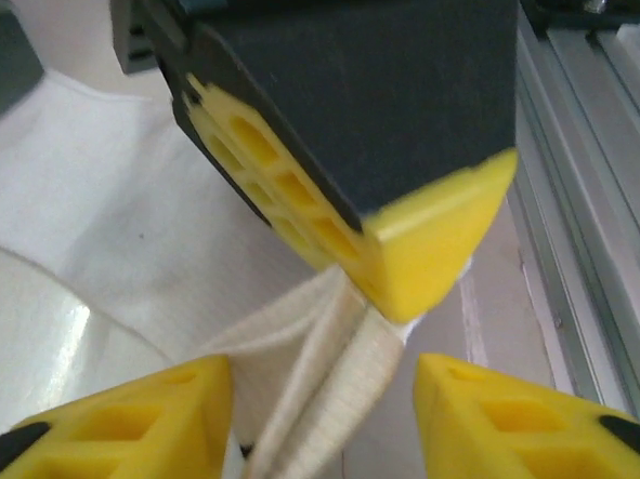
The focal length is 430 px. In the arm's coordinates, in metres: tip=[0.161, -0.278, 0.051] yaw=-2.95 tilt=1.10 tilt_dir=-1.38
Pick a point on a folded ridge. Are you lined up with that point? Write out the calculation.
Folded ridge: pixel (331, 371)
Where the gripper would land if lowered vertically: (322, 377)
Gap right in the image ≈ 0.002 m
Gap up in the image ≈ -0.002 m
Image right, in the arm's axes = (cos(yaw), sin(yaw)) = (cos(-2.95), sin(-2.95)) = (-0.982, -0.190)
Image up, in the arm's axes = (-sin(yaw), cos(yaw)) = (0.190, -0.982)
Move = gap right × image right + gap up × image up = 0.002 × (-0.982, -0.190) + (-0.002) × (0.190, -0.982) = (-0.002, 0.002) m
Goal = tip + move = (0.161, -0.278) + (-0.002, 0.002) = (0.159, -0.276) m
Length of the move = √((-0.002)² + 0.002²) = 0.003 m
Lined up (within 0.02 m)? 0.003 < 0.02, so yes
